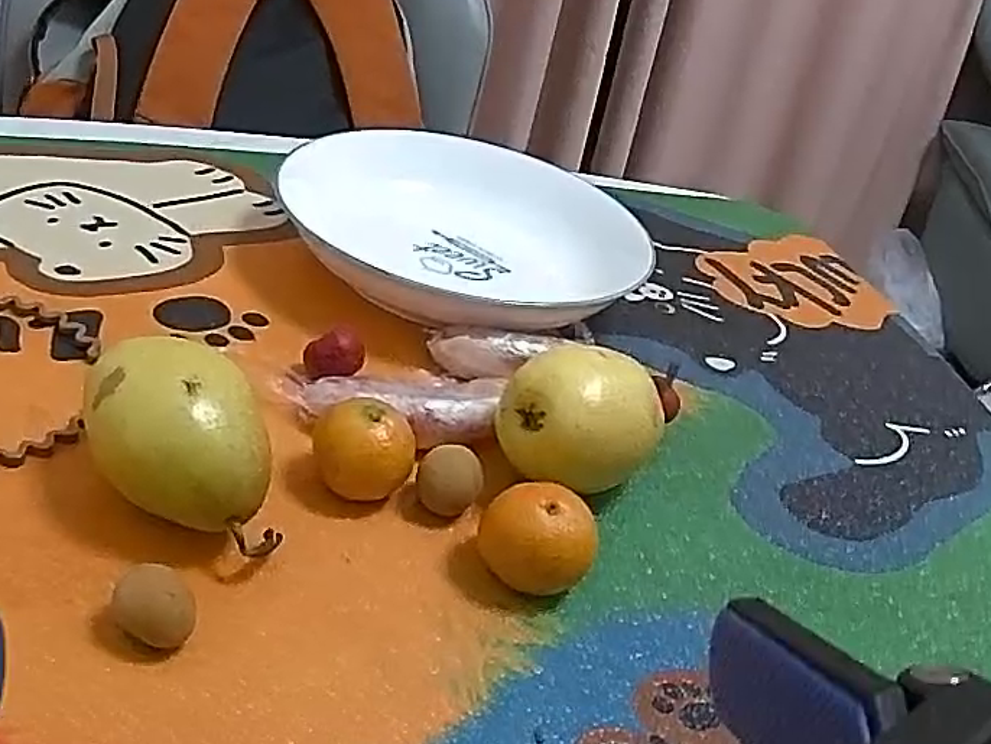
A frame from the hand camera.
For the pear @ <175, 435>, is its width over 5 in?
No.
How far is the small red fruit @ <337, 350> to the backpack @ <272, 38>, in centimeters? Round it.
I get 55 cm.
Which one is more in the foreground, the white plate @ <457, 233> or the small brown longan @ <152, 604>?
Closer: the small brown longan
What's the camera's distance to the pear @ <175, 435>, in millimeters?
It's roughly 355 mm from the lens.
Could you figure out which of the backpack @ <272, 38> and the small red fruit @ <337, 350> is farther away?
The backpack, I'd say.
